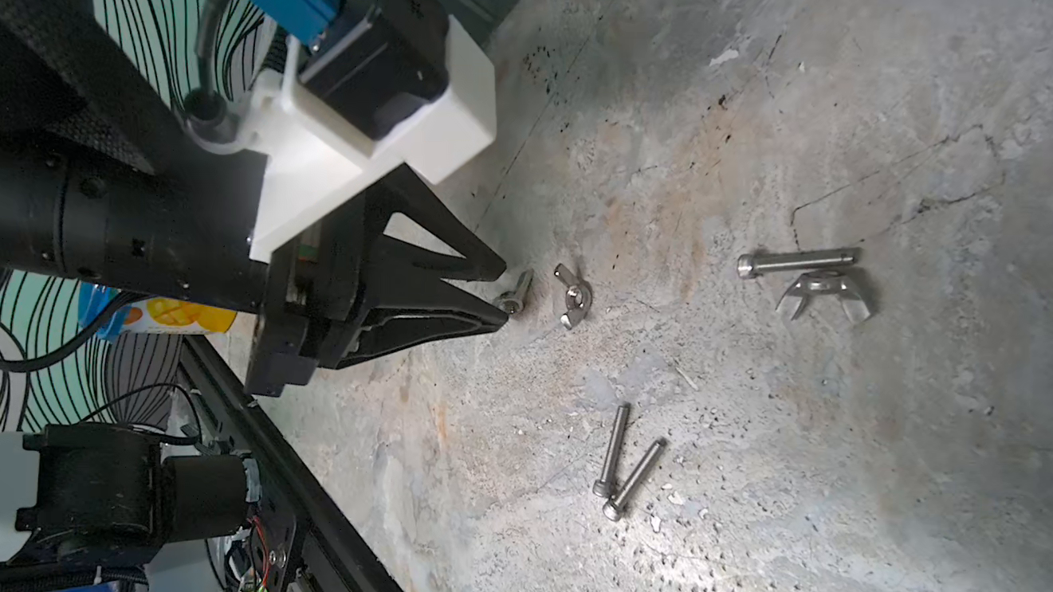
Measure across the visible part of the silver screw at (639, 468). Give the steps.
Real size ≈ 3.6 cm
Edge pixels: (607, 518), (659, 438)
Size in pixels = √((659 - 607)² + (518 - 438)²) = 95 px
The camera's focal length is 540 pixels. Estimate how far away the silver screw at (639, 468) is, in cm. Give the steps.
Distance from the camera = focal length · real size / size in pixels = 540 · 3.6 / 95 = 20.5 cm
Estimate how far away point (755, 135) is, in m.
0.197
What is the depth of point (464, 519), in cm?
28.4
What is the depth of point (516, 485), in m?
0.261
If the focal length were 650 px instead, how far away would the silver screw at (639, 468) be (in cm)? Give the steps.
Distance from the camera = focal length · real size / size in pixels = 650 · 3.6 / 95 = 24.6 cm
